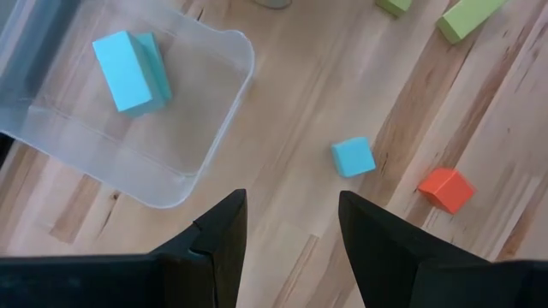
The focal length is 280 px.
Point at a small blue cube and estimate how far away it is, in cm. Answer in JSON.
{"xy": [353, 155], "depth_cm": 24.8}
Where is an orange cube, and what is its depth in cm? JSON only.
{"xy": [446, 187], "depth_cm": 25.1}
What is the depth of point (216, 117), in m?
0.269
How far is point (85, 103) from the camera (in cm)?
26.5
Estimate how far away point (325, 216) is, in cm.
27.6
